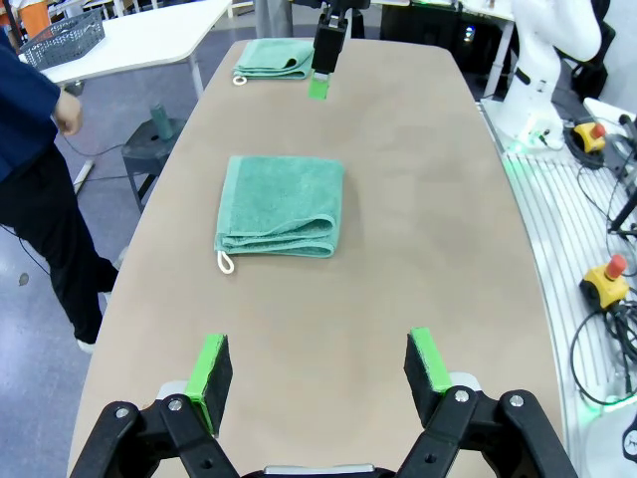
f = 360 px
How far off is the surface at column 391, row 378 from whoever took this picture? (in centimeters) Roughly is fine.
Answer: 38 centimeters
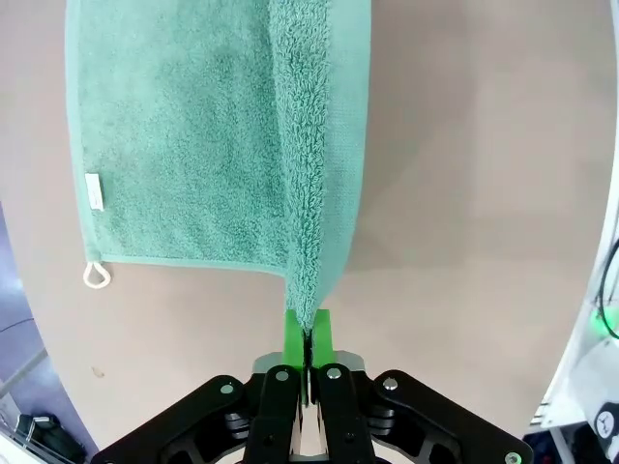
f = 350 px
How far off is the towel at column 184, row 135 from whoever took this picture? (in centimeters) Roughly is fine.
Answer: 24 centimeters
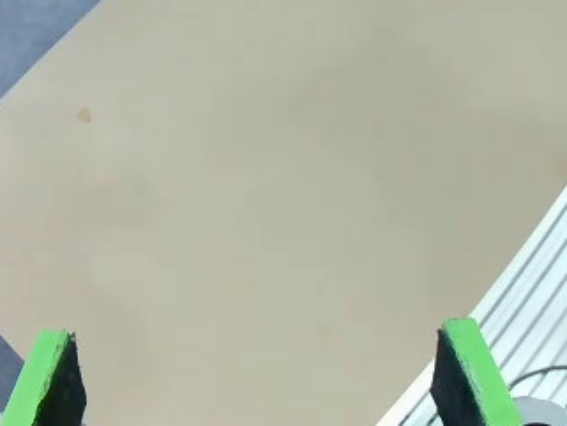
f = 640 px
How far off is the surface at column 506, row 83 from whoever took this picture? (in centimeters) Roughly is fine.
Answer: 76 centimeters
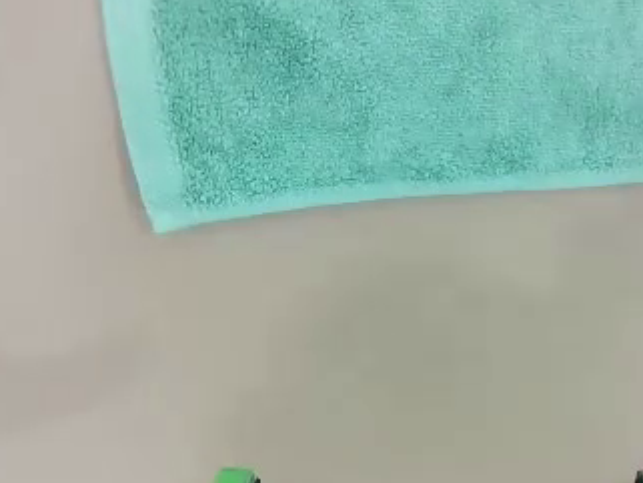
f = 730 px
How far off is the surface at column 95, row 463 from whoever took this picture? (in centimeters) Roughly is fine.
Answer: 35 centimeters
